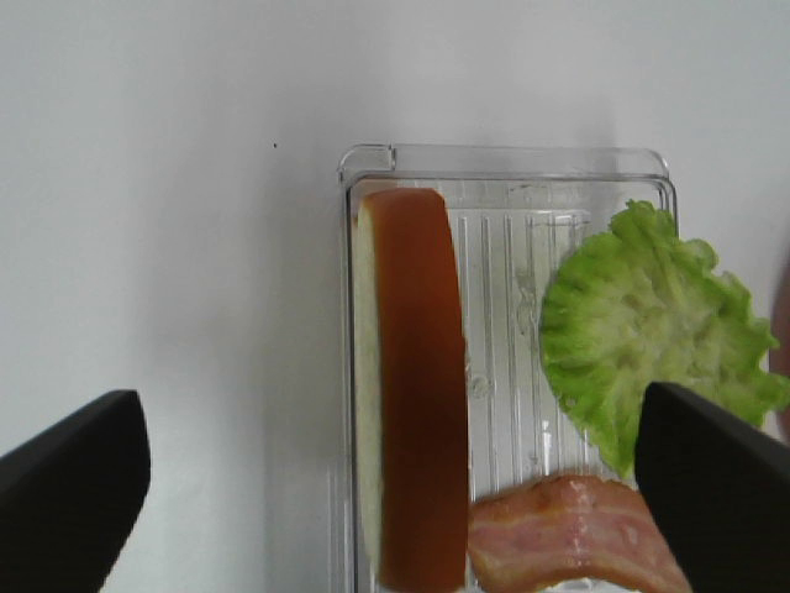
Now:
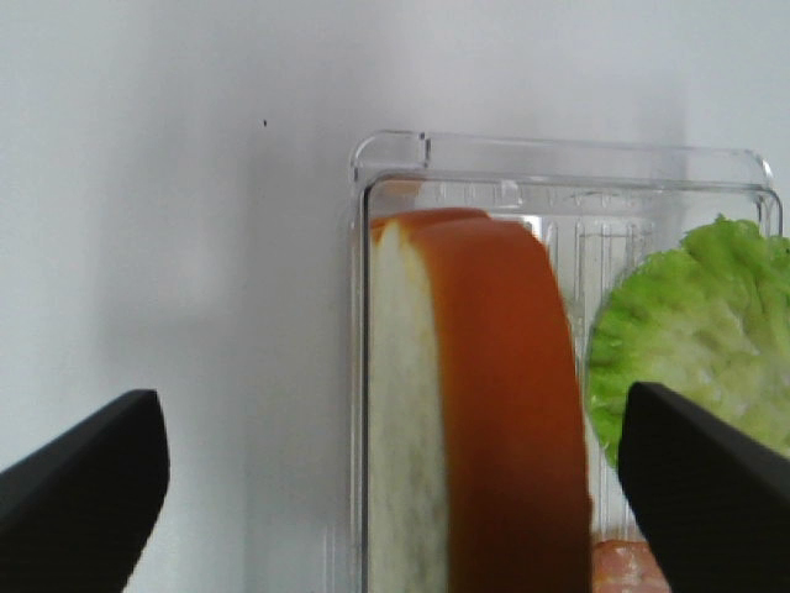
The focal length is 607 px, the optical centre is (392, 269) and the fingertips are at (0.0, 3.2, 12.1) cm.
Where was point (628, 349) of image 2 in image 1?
[572, 314]
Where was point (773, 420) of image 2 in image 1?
[679, 358]
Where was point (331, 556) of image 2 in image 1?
[333, 487]
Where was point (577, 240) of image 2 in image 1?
[526, 229]
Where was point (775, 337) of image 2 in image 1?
[672, 290]
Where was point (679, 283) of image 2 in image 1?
[610, 259]
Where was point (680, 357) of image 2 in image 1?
[613, 318]
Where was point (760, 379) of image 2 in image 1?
[669, 327]
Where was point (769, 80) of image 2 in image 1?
[677, 93]
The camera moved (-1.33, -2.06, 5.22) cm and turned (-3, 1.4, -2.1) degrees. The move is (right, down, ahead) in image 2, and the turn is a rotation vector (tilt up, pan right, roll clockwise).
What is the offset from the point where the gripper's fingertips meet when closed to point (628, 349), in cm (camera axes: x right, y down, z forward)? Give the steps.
Same point in image 1: (572, 314)
Lens distortion: small
With the camera's turn undone = (572, 314) rotated by (3, -1.4, 2.1) degrees = (554, 288)
Shift in x = 554 - 628 = -74 px
Pixels from centre = 554 - 392 = 162 px
Depth = (focal length * move right - pixels from centre * move ahead) / shift = (607 * (-1.33) - 162 * 5.22) / (-74) = (-807.31 - 845.64) / (-74) = -1652.95 / (-74) = 22.3 cm
Right of the camera = (x - centre x) * depth / focal length = (628 - 392) * 22.3 / 607 = 8.7 cm
Down from the camera = (y - centre y) * depth / focal length = (349 - 269) * 22.3 / 607 = 2.9 cm
Offset = (right, down, depth) - fingertips = (8.7, 2.9, 22.3) - (0.0, 3.2, 12.1) = (8.7, -0.3, 10.2) cm
Would the fingertips close on that exact spot? no
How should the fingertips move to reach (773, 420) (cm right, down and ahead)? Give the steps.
Same point in image 1: (679, 358)
Lens distortion: small
With the camera's turn undone = (679, 358) rotated by (3, -1.4, 2.1) degrees = (656, 335)
Shift in x = 656 - 773 = -117 px
Pixels from centre = 656 - 392 = 264 px
Depth = (focal length * move right - pixels from centre * move ahead) / shift = (607 * (-1.33) - 264 * 5.22) / (-117) = (-807.31 - 1378.08) / (-117) = -2185.39 / (-117) = 18.7 cm
Right of the camera = (x - centre x) * depth / focal length = (773 - 392) * 18.7 / 607 = 11.7 cm
Down from the camera = (y - centre y) * depth / focal length = (420 - 269) * 18.7 / 607 = 4.7 cm
Offset = (right, down, depth) - fingertips = (11.7, 4.7, 18.7) - (0.0, 3.2, 12.1) = (11.7, 1.5, 6.6) cm
Would the fingertips close on that exact spot? no
